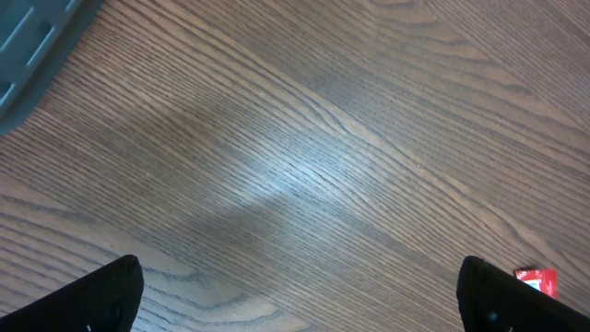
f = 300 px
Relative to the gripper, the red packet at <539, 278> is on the right.
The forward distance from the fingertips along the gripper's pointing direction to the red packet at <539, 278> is 13.7 cm.
